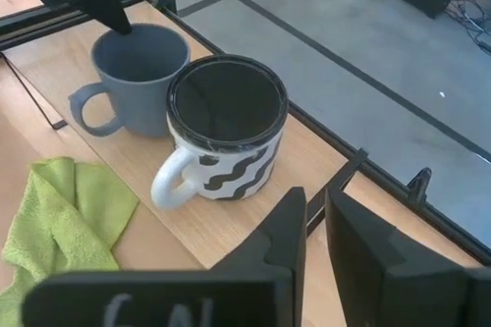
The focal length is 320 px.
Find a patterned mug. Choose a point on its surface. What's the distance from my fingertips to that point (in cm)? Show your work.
Where the fingertips would meet: at (322, 205), depth ≈ 10.9 cm
Patterned mug: at (227, 94), depth ≈ 27.8 cm
Ahead = object depth - fingertip depth = 27.8 - 10.9 = 16.9 cm
Right of the fingertips ≈ -6.7 cm
Down from the fingertips ≈ -6.7 cm
Distance = √(ahead² + right² + down²) = √(16.9² + (-6.7)² + (-6.7)²) = 19.4 cm
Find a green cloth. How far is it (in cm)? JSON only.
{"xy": [79, 203], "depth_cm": 42.6}
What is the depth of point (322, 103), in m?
1.771
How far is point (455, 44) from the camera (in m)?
2.343
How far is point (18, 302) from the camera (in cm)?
35.0
